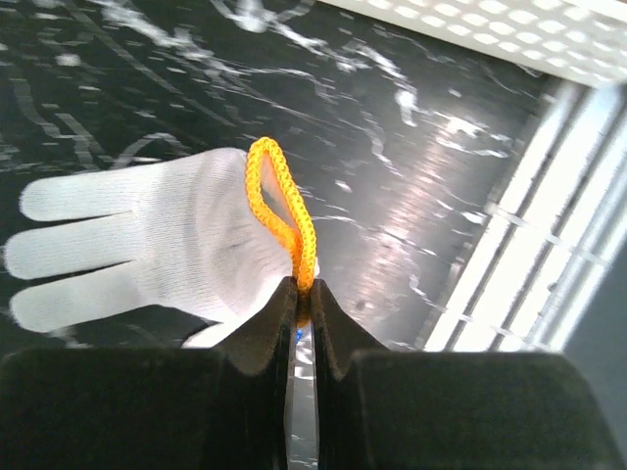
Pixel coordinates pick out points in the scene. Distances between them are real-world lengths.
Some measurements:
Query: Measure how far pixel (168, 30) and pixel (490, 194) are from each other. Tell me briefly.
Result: About 8.4 in, straight-line.
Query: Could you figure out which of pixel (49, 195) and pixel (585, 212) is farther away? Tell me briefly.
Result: Pixel (585, 212) is the more distant one.
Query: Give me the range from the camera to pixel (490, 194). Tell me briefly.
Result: The camera is 9.5 in from pixel (490, 194).
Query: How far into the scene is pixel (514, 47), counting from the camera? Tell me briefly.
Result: Roughly 8.0 in from the viewpoint.
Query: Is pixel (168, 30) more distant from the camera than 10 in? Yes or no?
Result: No
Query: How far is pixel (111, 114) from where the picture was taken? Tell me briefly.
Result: It's 8.3 in away.
